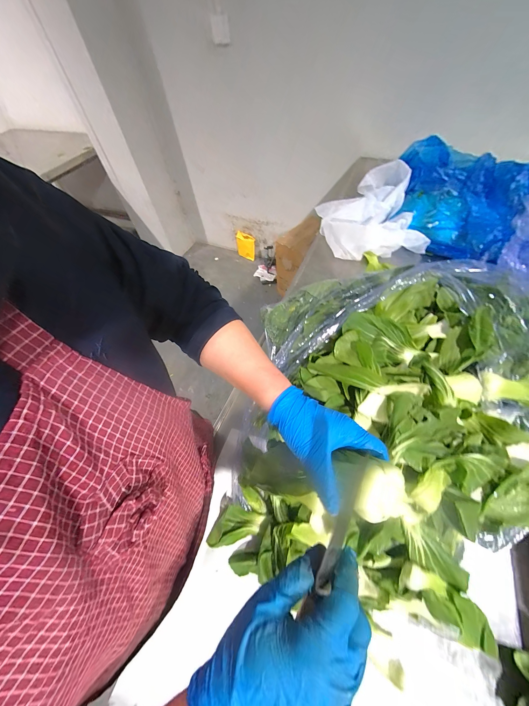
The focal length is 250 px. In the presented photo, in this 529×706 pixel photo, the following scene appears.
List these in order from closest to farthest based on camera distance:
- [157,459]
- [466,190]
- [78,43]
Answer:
[157,459] < [466,190] < [78,43]

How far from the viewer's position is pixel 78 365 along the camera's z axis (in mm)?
171

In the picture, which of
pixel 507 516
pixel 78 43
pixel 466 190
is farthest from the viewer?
pixel 78 43

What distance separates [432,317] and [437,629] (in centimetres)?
50.7

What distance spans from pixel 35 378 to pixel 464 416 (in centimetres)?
55.4

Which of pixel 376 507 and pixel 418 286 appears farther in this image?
pixel 418 286

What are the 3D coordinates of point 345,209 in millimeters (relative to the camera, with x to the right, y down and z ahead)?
(318, -564, 969)

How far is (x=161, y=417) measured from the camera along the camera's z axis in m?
0.228

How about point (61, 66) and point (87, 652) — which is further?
point (61, 66)

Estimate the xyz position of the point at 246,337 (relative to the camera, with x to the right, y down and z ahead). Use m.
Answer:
(-0.024, -0.022, 0.336)

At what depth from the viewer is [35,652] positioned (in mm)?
133

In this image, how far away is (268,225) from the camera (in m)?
1.851

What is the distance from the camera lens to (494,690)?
0.353 meters

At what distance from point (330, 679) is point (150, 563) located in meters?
0.167

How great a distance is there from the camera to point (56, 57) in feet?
4.203

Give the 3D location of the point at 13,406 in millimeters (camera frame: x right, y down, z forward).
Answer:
(-132, 28, 130)

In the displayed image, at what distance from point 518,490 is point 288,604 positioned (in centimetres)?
40.7

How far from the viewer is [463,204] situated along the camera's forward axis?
799mm

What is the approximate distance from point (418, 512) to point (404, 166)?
1099 millimetres

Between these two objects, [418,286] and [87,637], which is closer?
[87,637]

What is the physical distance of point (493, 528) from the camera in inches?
14.53

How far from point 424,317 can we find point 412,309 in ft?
0.097

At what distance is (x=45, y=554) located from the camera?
129 millimetres
